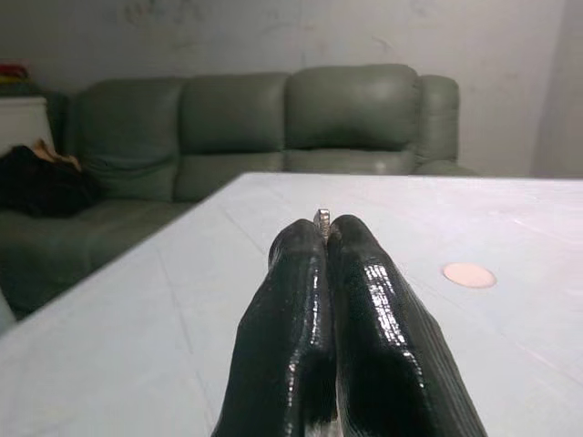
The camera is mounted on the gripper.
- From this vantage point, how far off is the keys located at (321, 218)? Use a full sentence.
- The z-distance from the camera to the keys located at (321, 218) is 112 mm.
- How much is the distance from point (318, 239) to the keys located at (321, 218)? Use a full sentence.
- The vector from point (318, 239) to the keys located at (321, 218) has a length of 27 mm.
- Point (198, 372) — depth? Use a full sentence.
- The photo places point (198, 372) at a depth of 259 mm.
